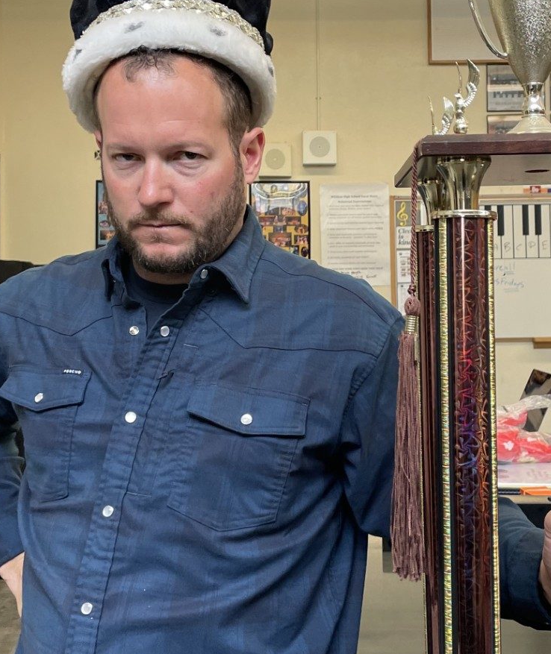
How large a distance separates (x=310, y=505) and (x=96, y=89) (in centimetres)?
49

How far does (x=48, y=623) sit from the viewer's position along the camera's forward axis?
0.94 metres

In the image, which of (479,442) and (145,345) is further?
(145,345)

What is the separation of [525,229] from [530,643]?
18.1 feet

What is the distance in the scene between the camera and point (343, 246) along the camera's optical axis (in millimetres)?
6649

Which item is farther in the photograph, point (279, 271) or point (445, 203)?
point (279, 271)

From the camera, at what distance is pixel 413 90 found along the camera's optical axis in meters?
6.67

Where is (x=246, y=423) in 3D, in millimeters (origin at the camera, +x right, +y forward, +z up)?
(-28, 911, -94)

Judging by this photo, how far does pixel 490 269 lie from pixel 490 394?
95 millimetres

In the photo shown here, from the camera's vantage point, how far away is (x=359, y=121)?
667cm

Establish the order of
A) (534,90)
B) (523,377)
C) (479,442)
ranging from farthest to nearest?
(523,377) → (534,90) → (479,442)

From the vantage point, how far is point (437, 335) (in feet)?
2.41

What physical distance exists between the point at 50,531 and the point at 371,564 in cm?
109

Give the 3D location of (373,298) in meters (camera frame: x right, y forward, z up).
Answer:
(0.11, 1.02, 0.03)

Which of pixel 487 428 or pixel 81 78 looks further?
pixel 81 78

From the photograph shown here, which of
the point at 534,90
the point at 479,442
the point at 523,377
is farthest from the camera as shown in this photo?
the point at 523,377

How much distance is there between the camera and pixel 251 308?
3.19ft

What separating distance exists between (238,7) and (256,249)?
0.26 m

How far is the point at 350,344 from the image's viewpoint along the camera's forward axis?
95cm

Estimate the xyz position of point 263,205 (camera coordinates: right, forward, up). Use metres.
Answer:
(-0.08, 6.60, 0.85)

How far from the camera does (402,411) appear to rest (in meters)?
0.80

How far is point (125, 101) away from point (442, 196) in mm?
337

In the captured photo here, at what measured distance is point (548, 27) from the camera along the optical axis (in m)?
0.85
